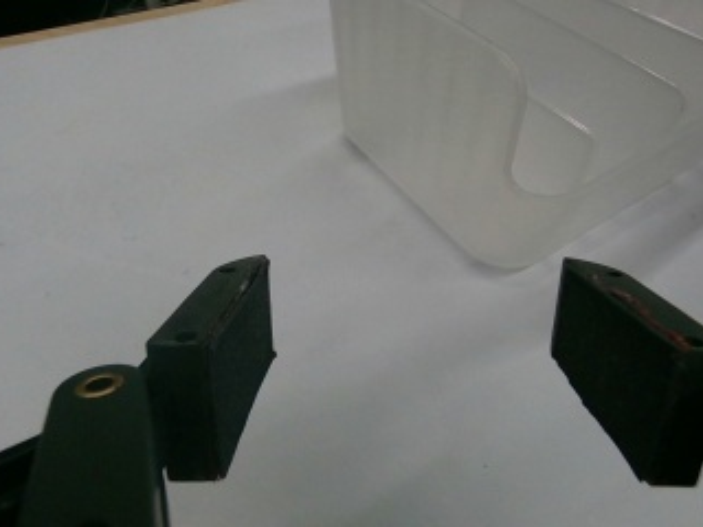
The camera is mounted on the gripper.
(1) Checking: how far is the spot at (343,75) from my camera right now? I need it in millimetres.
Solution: It's roughly 225 millimetres from the lens.
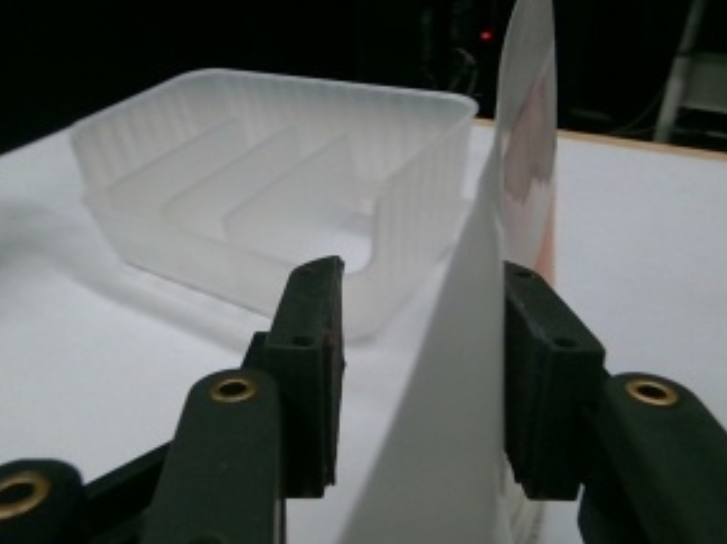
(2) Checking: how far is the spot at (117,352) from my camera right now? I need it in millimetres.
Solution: It's roughly 311 millimetres from the lens.
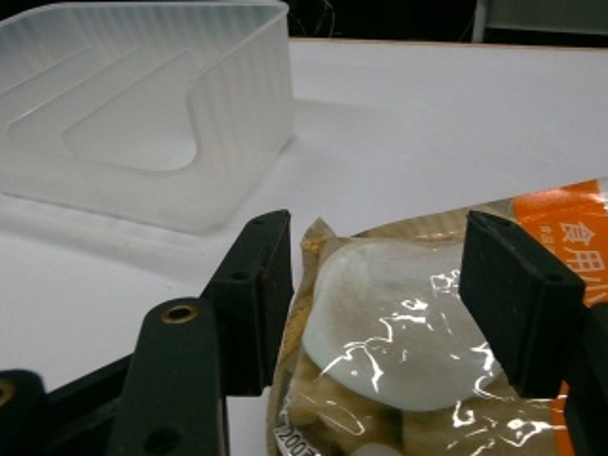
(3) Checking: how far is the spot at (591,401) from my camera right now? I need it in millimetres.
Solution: It's roughly 63 millimetres from the lens.
